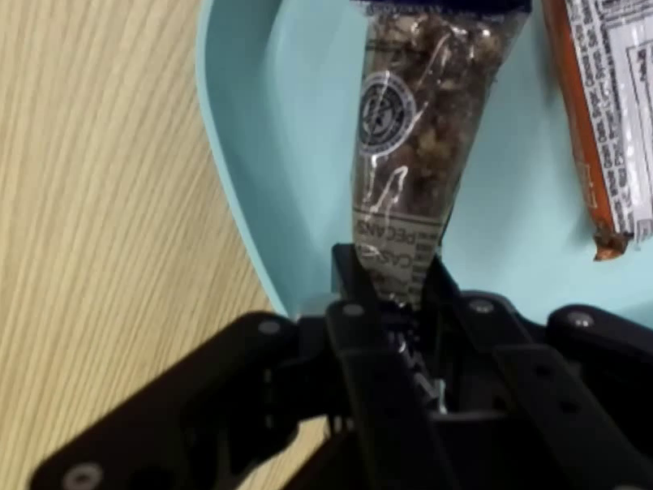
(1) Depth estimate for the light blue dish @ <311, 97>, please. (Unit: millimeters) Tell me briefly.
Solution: 215 millimeters from the camera.
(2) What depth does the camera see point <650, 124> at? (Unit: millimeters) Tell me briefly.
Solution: About 173 millimeters.
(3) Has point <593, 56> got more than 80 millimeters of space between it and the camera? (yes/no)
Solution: yes
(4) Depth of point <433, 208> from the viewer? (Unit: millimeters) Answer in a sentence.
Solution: Its depth is about 143 millimeters.
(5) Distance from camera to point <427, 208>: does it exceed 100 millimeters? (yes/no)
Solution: yes
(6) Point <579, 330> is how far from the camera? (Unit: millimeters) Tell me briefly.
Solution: Estimated at 122 millimeters.
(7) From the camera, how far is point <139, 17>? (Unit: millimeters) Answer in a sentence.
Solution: I'd say 218 millimeters.
